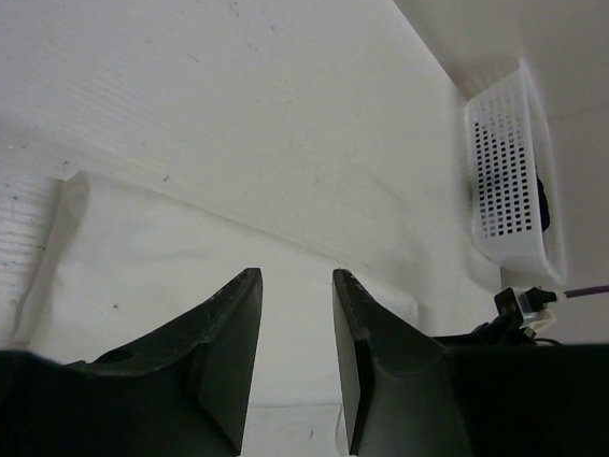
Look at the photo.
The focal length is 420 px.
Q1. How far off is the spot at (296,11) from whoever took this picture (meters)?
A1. The depth is 0.375 m.

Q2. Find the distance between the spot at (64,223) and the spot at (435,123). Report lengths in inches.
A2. They're about 21.2 in apart.

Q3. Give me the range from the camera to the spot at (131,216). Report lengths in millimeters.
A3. Roughly 226 mm.

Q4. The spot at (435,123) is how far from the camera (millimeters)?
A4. Roughly 616 mm.

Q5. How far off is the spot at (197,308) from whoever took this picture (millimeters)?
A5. Close to 105 mm.

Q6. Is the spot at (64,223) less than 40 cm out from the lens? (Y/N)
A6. Y.

